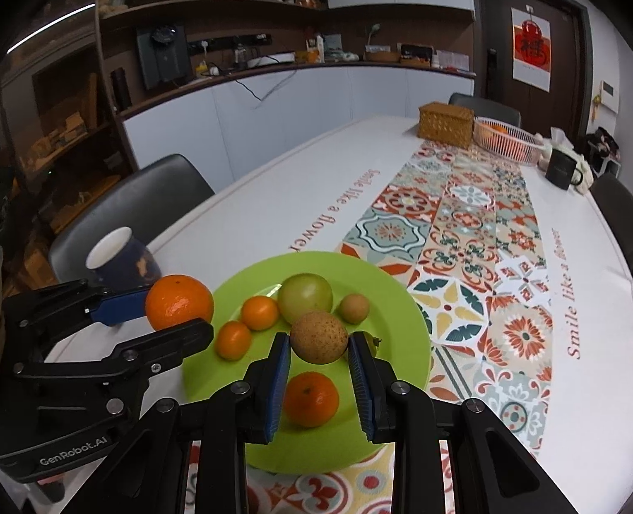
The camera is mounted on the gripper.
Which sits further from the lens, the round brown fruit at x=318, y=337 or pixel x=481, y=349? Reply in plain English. Between pixel x=481, y=349 and the round brown fruit at x=318, y=337, the one lying at greater depth is pixel x=481, y=349.
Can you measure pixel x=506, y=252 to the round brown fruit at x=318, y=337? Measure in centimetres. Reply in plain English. The real-world distance between pixel x=506, y=252 and the round brown fruit at x=318, y=337 is approximately 32.2 centimetres.
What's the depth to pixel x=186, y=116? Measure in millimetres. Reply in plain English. In camera coordinates, pixel x=186, y=116 has a depth of 773 millimetres.
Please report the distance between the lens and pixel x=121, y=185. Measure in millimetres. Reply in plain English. The distance from the camera to pixel x=121, y=185 is 377 millimetres.
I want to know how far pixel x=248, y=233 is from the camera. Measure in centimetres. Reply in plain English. Looking through the camera, pixel x=248, y=233 is about 36.4 centimetres away.
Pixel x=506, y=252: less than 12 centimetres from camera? No.
